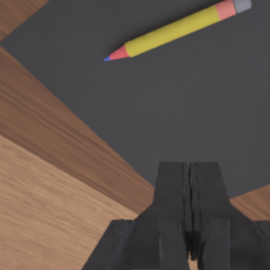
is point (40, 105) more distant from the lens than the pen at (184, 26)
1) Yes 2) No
1

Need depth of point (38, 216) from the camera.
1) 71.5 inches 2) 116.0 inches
1

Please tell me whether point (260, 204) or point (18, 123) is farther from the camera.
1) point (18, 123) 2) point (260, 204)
2

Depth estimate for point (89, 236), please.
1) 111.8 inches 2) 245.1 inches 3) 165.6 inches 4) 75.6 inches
4

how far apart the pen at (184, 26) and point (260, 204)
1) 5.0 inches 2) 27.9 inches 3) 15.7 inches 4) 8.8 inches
4

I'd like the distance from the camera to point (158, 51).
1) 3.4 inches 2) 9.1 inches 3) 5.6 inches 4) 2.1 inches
2

